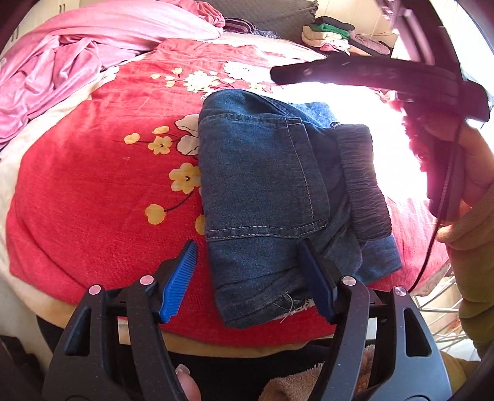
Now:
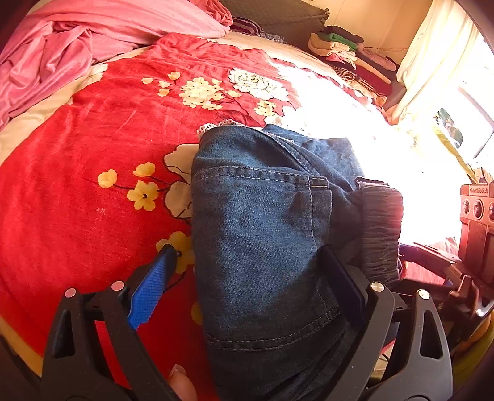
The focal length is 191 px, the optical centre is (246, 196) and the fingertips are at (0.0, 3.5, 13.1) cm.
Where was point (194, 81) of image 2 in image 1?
[195, 74]
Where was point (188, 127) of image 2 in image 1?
[193, 104]
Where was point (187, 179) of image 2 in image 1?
[194, 133]
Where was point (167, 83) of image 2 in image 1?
[172, 76]
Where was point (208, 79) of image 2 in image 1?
[206, 72]
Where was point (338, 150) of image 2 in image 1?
[317, 110]
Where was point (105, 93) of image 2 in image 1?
[120, 88]
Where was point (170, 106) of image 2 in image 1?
[176, 93]
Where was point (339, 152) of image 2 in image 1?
[318, 111]
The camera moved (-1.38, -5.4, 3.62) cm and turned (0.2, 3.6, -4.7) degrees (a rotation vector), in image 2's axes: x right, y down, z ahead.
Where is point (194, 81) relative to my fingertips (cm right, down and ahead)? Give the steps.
Same point in image 1: (195, 74)
Lens distortion: too large to triangulate
Depth ≈ 24.2 cm
Right of the camera ≈ -7.8 cm
Down from the camera ≈ -17.5 cm
From the fingertips = (right, down, depth) - fingertips = (-7.8, -17.5, 24.2) - (0.0, 3.5, 13.1) = (-7.8, -21.0, 11.1) cm
Between the fingers? no
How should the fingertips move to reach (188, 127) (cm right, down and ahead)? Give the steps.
Same point in image 1: (193, 104)
Lens distortion: too large to triangulate
Depth ≈ 18.4 cm
Right of the camera ≈ -6.0 cm
Down from the camera ≈ -7.3 cm
From the fingertips = (right, down, depth) - fingertips = (-6.0, -7.3, 18.4) - (0.0, 3.5, 13.1) = (-6.0, -10.8, 5.3) cm
Between the fingers? no
